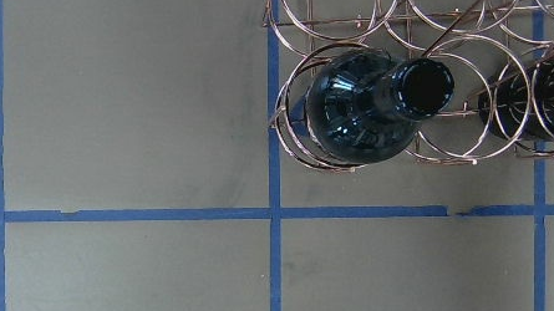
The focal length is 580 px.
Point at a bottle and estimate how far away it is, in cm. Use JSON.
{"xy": [367, 101], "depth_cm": 31.5}
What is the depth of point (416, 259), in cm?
51.6
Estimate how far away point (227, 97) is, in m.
0.511
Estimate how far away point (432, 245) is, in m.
0.516
